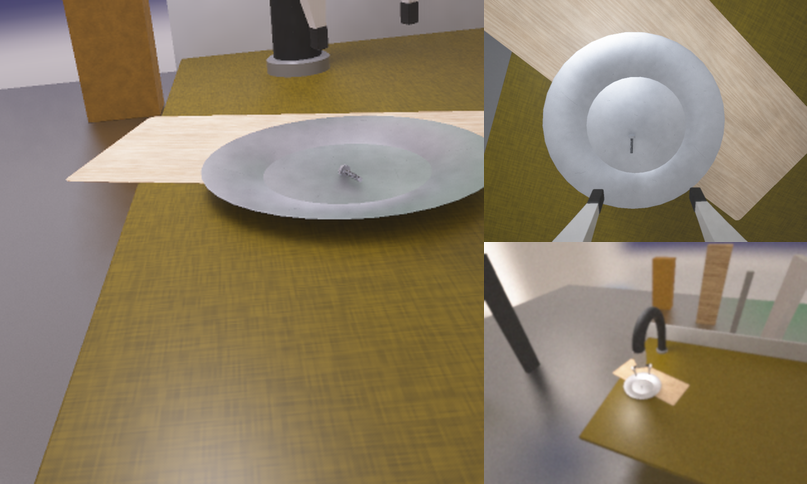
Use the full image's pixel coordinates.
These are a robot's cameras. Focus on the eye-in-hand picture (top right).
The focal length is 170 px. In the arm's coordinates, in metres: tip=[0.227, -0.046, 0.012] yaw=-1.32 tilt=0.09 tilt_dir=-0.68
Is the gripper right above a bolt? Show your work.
Bolt: at (632, 138)
Where the gripper would land: (639, 145)
Error right in the picture ~ -0.010 m
Error up in the picture ~ 0.014 m
Picture right, in the arm's axes = (cos(yaw), sin(yaw)) = (cos(-1.32), sin(-1.32)) = (0.248, -0.969)
Picture up, in the arm's axes = (-sin(yaw), cos(yaw)) = (0.969, 0.248)
Move = error right * picture right + error up * picture up = -0.010 * (0.248, -0.969) + 0.014 * (0.969, 0.248) = (0.011, 0.013) m
Goal = tip + move = (0.227, -0.046) + (0.011, 0.013) = (0.238, -0.033) m
Length of the move = sqrt(0.011**2 + 0.013**2) = 0.017 m
Lined up (within 0.02 m)? 0.017 < 0.02, so yes
